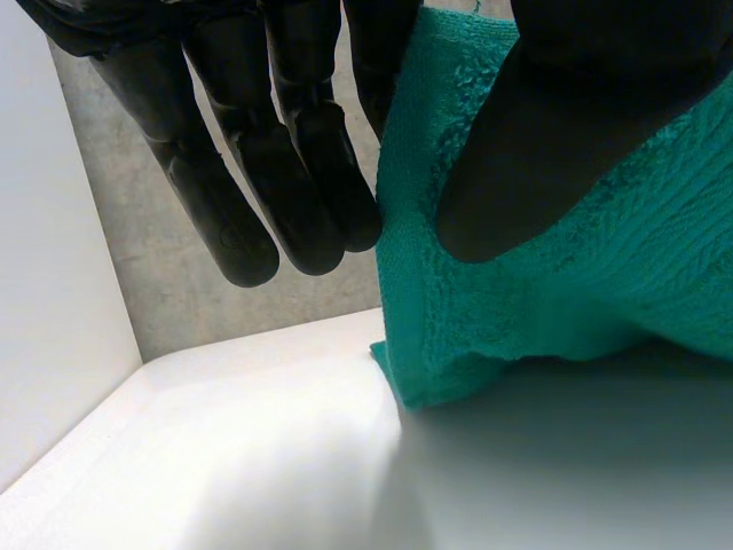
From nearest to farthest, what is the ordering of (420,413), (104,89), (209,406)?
(420,413)
(209,406)
(104,89)

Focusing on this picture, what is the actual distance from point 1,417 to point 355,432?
0.982ft

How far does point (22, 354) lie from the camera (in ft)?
1.32

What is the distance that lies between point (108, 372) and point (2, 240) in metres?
0.19

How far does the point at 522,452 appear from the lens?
0.813 feet

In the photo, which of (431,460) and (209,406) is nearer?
(431,460)

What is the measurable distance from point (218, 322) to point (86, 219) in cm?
20.6

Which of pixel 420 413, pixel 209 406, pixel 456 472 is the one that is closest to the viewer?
pixel 456 472

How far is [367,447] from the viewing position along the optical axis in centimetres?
28.6

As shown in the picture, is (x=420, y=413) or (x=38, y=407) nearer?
(x=420, y=413)

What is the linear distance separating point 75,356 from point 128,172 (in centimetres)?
24.7

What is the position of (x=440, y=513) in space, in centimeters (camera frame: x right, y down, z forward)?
(3.5, 11.3, 21.5)

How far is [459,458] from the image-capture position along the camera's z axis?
253 mm

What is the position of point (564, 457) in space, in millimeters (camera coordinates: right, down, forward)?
(104, 95, 236)

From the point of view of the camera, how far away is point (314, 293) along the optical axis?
2.073 feet

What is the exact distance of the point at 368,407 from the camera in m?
0.34

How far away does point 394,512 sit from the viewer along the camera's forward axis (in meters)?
0.22

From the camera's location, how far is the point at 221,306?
621 millimetres

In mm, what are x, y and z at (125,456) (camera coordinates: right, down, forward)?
(-186, 137, 342)

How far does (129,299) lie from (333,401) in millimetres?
388

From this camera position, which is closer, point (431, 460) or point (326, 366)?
point (431, 460)

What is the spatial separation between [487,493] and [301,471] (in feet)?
0.37

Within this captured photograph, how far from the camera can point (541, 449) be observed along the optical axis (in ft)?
0.81
